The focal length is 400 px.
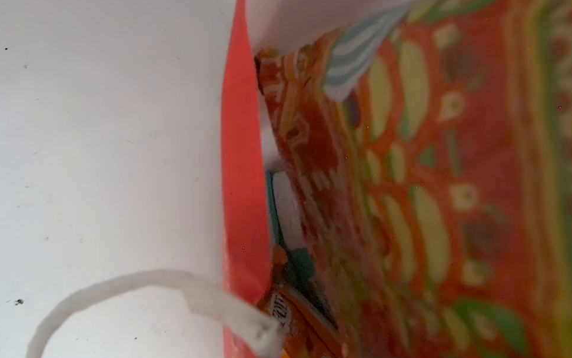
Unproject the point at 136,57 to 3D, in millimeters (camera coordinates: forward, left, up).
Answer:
(339, 135, 102)

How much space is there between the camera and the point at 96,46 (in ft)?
1.10

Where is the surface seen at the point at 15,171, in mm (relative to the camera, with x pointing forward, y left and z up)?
(315, 230, 6)

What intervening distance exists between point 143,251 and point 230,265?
275mm

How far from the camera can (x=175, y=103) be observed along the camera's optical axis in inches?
13.30

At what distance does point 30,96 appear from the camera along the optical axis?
1.064 feet

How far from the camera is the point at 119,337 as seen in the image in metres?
0.31

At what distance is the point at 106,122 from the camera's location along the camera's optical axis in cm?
32.9

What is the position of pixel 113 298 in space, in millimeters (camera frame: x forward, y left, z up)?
(312, 139, -89)

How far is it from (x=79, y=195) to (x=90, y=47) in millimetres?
124

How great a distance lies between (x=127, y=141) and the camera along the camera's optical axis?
32.9 centimetres

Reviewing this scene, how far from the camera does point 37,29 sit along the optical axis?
13.07 inches

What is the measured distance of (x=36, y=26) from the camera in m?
0.33

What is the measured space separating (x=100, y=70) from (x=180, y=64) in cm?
7.1

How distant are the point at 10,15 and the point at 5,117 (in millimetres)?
90

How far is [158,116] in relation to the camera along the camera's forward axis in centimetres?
33.5
